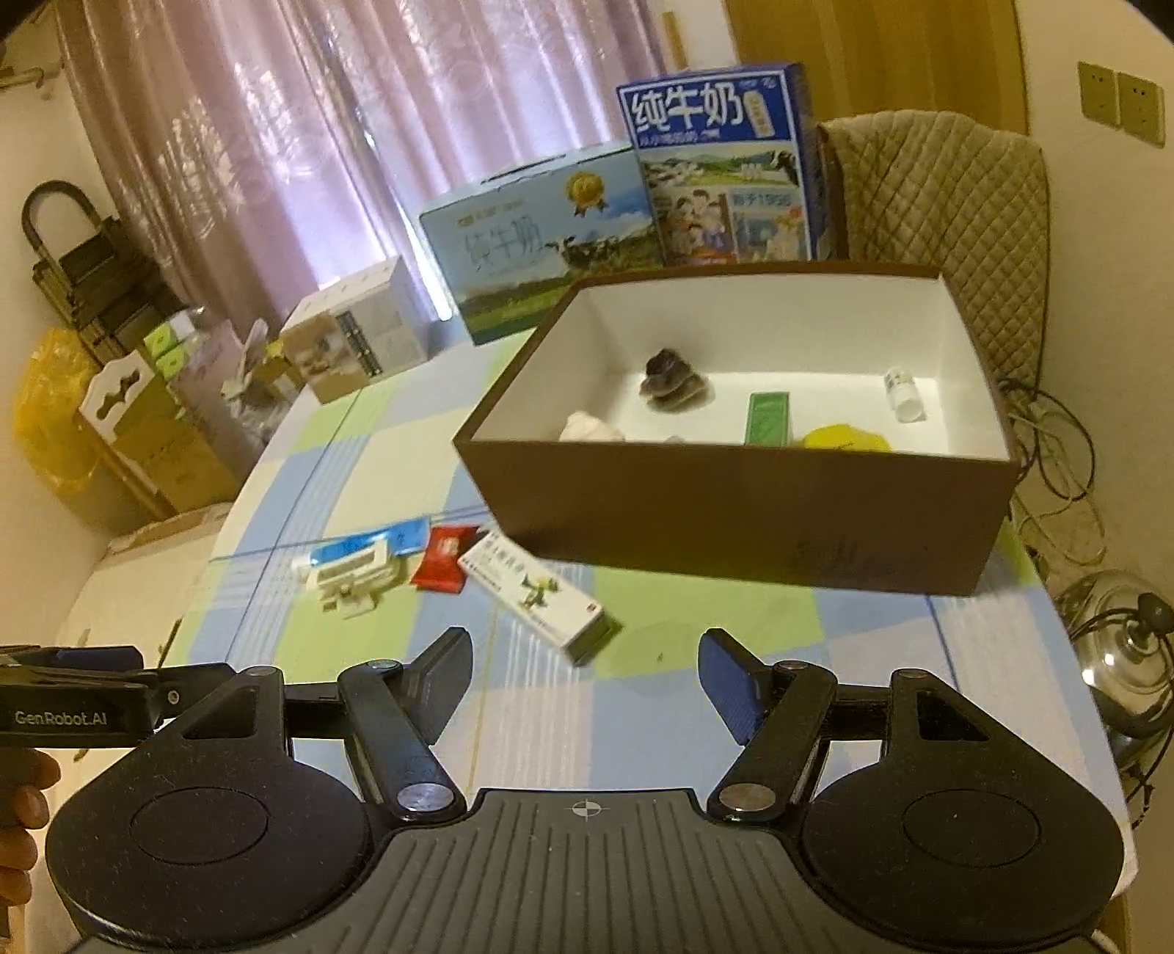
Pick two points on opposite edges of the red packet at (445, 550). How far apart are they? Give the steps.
True size ≈ 5.6 cm
Endpoints: (435, 591), (452, 526)
Size in the image = √((452 - 435)² + (591 - 526)²) = 67 px
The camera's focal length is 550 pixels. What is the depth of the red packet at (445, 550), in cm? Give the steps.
Distance = focal length × true size / size in the image = 550 × 5.6 / 67 = 46.0 cm
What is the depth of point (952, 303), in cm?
33.3
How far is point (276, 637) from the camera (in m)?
0.44
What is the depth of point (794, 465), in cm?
26.6
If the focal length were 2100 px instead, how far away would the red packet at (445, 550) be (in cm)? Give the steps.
Distance = focal length × true size / size in the image = 2100 × 5.6 / 67 = 175.5 cm
